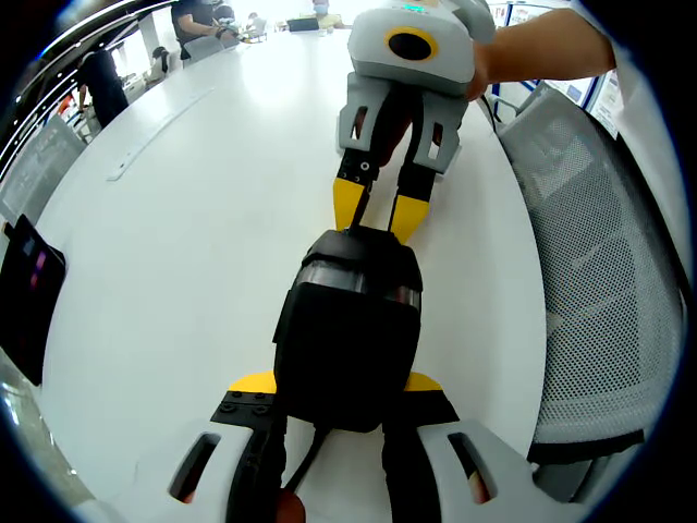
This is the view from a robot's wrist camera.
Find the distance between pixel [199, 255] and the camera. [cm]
17.3cm.
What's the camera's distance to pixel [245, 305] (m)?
0.157m.
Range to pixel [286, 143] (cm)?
24.0cm.
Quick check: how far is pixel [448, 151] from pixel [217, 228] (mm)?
196mm.
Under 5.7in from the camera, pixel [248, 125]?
No.
